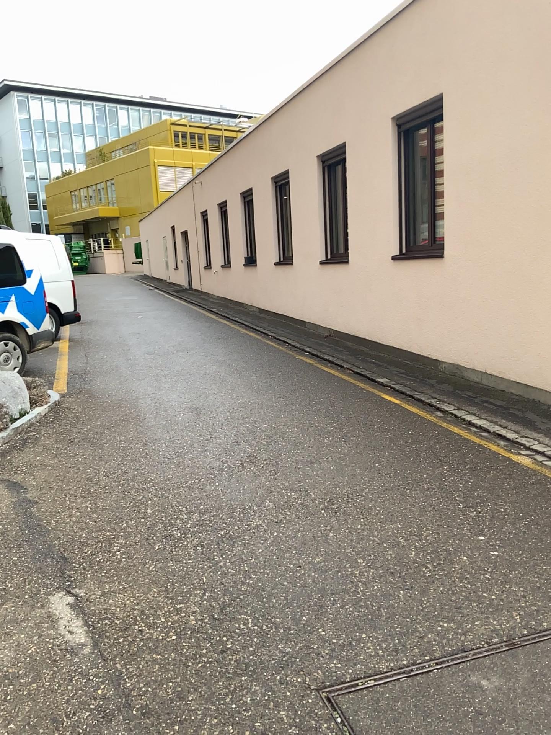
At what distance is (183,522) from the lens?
3484 millimetres

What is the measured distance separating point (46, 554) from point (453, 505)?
7.58ft

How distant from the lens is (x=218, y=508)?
3668 mm

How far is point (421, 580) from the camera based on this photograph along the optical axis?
9.33 ft

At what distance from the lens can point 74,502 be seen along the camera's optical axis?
12.4 ft

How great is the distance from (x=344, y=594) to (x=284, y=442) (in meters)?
2.11

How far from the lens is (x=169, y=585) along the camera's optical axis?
284 cm

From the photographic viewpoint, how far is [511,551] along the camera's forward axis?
3107mm

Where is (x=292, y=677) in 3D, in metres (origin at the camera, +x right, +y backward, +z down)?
(0.07, -2.23, 1.16)

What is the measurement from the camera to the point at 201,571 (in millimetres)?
2963

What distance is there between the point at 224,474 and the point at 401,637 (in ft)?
6.54

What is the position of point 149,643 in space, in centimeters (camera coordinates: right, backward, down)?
(-50, -243, 113)

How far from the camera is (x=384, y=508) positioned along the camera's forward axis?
363 cm

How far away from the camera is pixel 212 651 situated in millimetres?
2375

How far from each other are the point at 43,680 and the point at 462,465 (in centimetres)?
306

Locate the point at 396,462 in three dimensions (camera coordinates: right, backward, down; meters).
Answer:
(0.87, -4.38, 0.74)

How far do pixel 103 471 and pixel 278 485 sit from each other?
1264mm
